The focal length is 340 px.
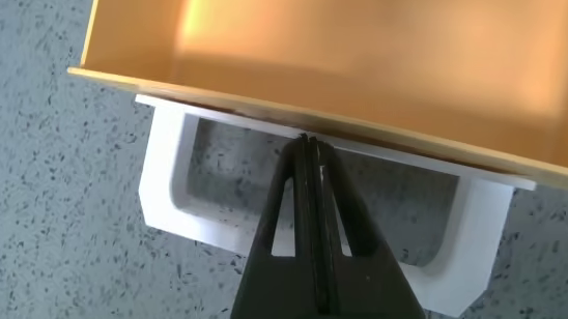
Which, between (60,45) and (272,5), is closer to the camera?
(272,5)

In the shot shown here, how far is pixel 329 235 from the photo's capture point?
0.085m

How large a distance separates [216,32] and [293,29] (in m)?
0.039

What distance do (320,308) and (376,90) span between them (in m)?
0.105

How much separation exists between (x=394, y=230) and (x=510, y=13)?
10.7cm

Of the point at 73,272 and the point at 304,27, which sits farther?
the point at 73,272

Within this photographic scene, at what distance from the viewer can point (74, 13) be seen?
8.06 inches

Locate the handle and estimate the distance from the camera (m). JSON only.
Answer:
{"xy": [176, 203], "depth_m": 0.155}

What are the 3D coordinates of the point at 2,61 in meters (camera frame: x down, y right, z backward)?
(-0.063, -0.181, -0.214)

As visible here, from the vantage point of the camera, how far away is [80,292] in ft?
0.654

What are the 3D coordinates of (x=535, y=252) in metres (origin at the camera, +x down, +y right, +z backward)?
(0.043, 0.117, -0.155)

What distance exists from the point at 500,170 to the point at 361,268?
7.1cm

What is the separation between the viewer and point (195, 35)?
0.556ft

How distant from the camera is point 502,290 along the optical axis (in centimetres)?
15.7

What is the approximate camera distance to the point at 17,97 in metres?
0.211

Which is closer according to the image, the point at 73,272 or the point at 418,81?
the point at 418,81

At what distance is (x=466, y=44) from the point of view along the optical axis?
0.142 metres

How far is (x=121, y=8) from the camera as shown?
0.140 metres
